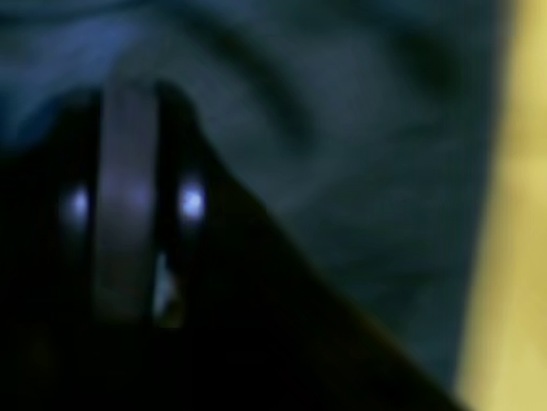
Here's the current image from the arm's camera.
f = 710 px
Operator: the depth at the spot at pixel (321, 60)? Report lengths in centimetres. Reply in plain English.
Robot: The spot at pixel (321, 60) sits 15.8 centimeters from the camera.
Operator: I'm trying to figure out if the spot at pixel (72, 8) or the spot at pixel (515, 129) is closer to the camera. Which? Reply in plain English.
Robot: Of the spot at pixel (72, 8) and the spot at pixel (515, 129), the one in front from the camera's view is the spot at pixel (72, 8).
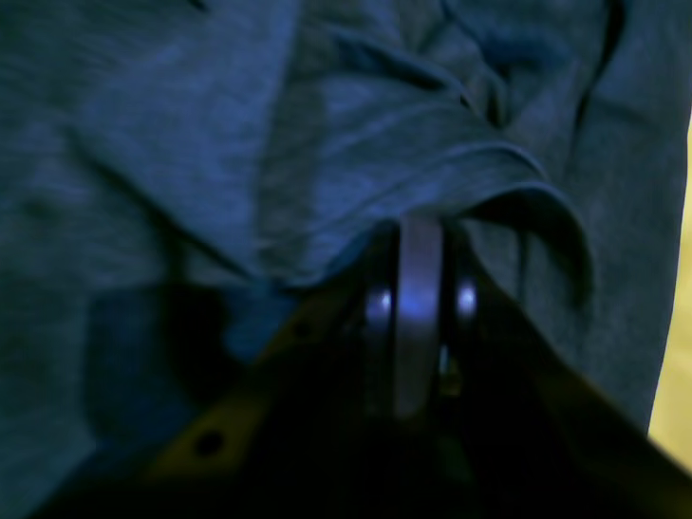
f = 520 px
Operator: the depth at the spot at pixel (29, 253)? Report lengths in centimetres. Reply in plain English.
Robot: The spot at pixel (29, 253) sits 12.9 centimeters from the camera.
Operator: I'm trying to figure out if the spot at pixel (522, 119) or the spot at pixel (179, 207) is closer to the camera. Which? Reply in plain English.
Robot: Of the spot at pixel (522, 119) and the spot at pixel (179, 207), the one in front from the camera's view is the spot at pixel (179, 207).
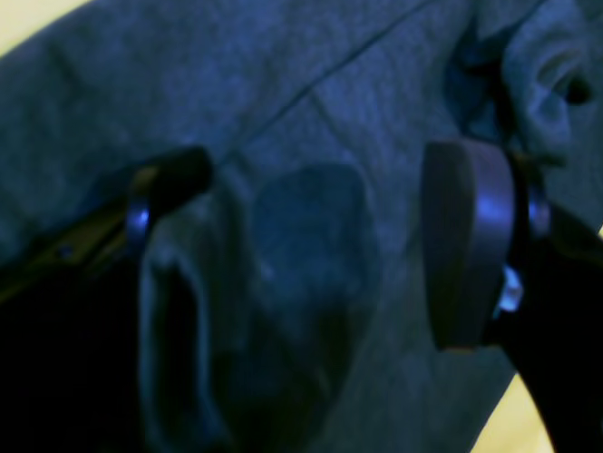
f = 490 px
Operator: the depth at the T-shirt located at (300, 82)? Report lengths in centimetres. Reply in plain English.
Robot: The T-shirt located at (300, 82) sits 12.7 centimeters from the camera.
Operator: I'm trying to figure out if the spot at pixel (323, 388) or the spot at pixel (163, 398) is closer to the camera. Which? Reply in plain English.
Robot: Of the spot at pixel (323, 388) and the spot at pixel (163, 398), the one in front from the camera's view is the spot at pixel (163, 398).
